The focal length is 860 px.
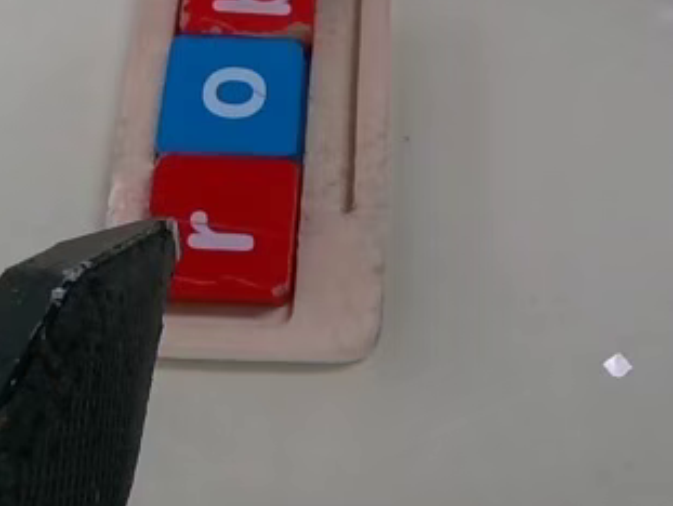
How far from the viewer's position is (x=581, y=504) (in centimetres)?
16.9

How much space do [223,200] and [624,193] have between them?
0.091m

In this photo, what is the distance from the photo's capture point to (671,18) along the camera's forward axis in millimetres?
212

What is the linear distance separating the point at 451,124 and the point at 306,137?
0.114ft

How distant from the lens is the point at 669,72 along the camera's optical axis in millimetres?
206

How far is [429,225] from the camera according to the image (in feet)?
0.628

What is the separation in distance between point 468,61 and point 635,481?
0.339 ft

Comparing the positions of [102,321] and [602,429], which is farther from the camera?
[602,429]

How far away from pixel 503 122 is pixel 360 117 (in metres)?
0.034

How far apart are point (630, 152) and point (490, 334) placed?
5.8cm

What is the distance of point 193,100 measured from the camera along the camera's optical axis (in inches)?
7.58

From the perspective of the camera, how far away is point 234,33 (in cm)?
19.9

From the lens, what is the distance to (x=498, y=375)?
0.180 m

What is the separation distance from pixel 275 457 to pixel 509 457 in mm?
47

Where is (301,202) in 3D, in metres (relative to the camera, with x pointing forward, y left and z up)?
(0.189, 0.007, 0.011)

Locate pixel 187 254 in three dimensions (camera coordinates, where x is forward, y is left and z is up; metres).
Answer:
(0.180, 0.031, 0.000)

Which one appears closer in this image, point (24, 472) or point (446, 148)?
point (24, 472)

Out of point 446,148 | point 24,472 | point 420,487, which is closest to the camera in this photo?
point 24,472

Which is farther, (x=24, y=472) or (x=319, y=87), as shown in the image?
(x=319, y=87)

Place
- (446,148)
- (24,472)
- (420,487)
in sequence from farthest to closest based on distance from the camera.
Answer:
(446,148), (420,487), (24,472)

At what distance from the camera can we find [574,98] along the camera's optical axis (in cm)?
20.3

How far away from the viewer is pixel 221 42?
19.8 centimetres

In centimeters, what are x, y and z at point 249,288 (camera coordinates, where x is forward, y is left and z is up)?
(17.8, 1.8, -0.7)
